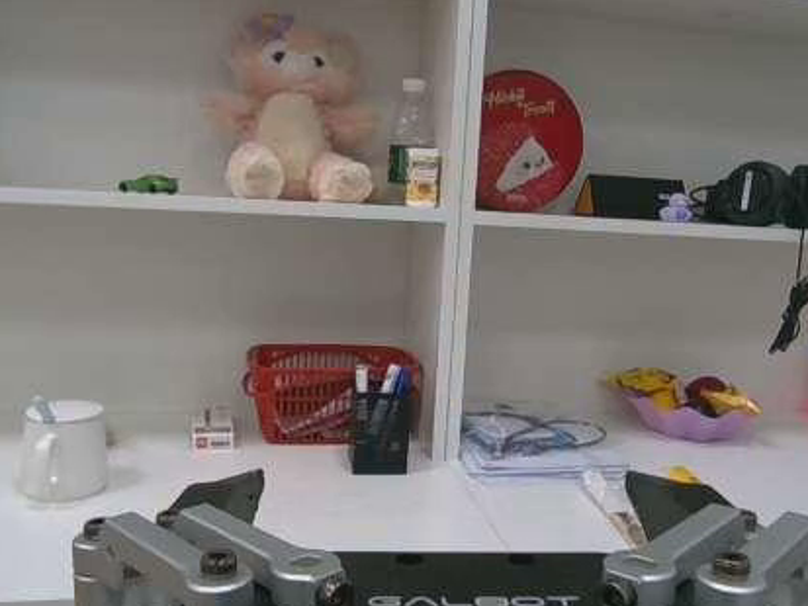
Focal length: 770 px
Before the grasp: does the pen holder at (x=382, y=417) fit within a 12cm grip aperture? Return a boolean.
true
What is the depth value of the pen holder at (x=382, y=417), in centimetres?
98.1cm
